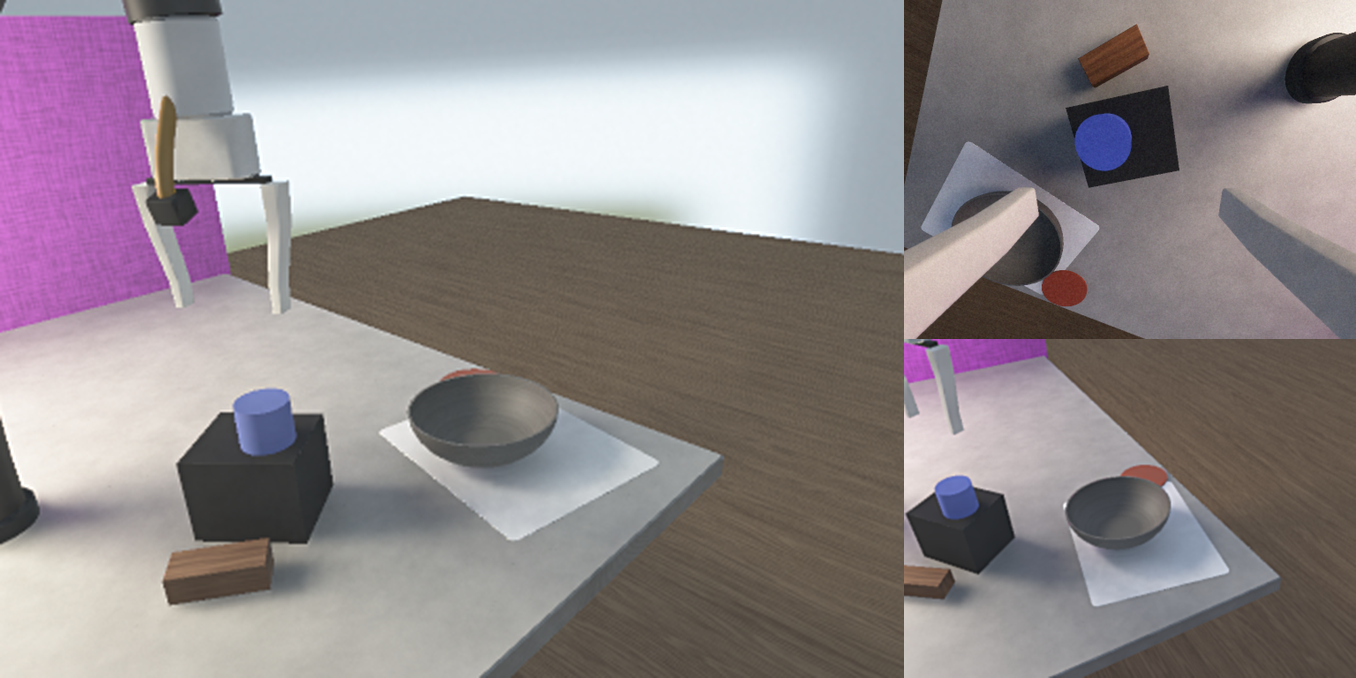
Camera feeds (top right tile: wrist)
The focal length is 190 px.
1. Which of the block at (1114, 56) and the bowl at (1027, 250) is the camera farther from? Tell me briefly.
I think the bowl.
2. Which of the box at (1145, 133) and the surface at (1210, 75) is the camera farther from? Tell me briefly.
I think the surface at (1210, 75).
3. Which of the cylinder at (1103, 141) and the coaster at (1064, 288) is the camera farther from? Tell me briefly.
I think the coaster.
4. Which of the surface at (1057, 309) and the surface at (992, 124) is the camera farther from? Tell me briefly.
I think the surface at (1057, 309).
